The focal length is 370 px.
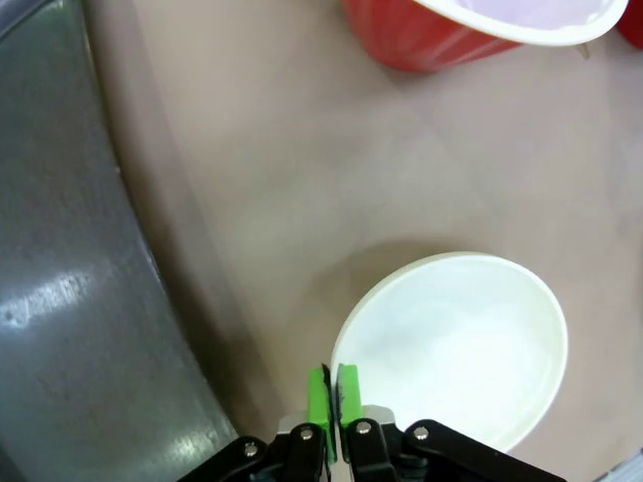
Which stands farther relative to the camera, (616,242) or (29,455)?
(29,455)

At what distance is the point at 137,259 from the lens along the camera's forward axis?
17.8 centimetres

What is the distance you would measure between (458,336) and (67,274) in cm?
20.6

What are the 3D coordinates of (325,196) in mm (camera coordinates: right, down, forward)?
(2, -21, 175)

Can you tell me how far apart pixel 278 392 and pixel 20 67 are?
251mm

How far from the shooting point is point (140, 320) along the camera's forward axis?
184mm

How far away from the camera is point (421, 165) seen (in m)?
0.173

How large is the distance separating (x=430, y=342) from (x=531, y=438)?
0.153 metres

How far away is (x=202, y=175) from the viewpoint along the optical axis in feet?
0.565

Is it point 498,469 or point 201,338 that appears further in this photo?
point 201,338

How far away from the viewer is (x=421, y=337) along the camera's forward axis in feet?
0.483

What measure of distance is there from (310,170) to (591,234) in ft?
0.548

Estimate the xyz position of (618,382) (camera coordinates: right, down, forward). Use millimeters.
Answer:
(225, 106, 203)

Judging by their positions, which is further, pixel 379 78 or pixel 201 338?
pixel 201 338

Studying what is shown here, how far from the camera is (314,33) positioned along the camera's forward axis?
16.0 centimetres

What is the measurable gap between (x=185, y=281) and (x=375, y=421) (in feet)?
0.409

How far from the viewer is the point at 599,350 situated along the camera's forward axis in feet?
0.642

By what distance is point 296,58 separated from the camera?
0.162 m

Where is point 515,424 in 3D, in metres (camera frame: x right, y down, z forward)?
(0.087, 0.082, 0.137)

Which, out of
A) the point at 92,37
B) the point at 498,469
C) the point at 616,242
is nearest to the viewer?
the point at 498,469

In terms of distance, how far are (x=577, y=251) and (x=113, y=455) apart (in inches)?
13.05

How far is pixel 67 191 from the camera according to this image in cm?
17.0

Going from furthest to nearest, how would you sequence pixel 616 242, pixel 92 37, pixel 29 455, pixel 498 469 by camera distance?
pixel 29 455, pixel 616 242, pixel 92 37, pixel 498 469
